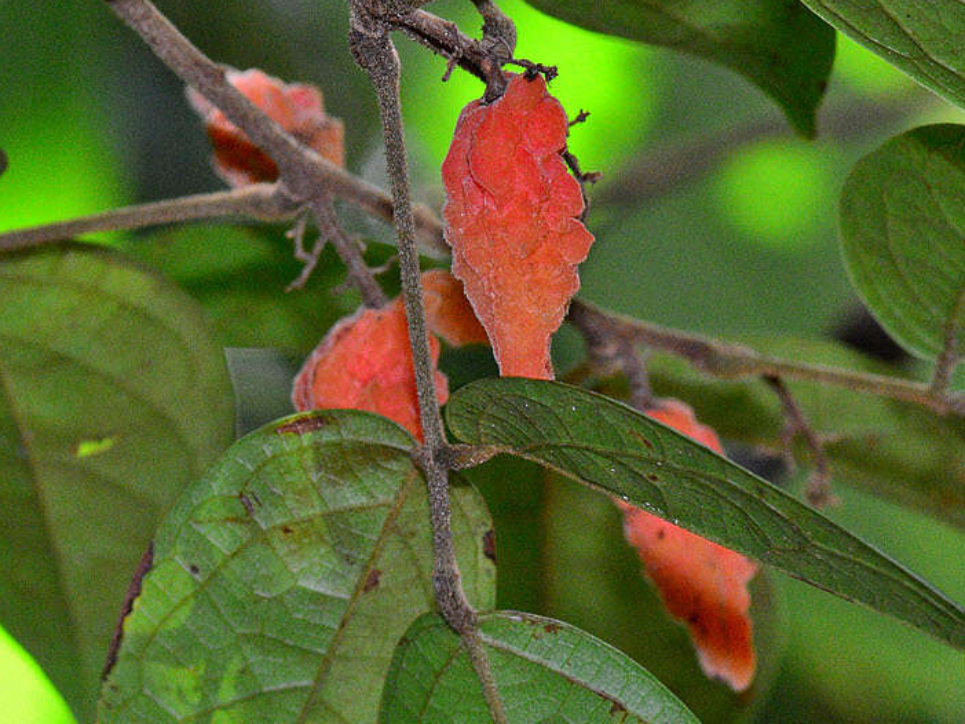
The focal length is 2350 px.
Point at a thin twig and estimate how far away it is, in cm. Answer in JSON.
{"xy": [416, 320], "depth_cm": 25.7}
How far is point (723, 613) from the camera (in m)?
0.29
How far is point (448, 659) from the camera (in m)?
0.27
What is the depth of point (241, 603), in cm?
26.5
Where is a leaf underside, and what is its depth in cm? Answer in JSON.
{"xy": [258, 708], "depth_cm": 27.1}
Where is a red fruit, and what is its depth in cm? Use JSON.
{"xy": [515, 220], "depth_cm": 25.4}
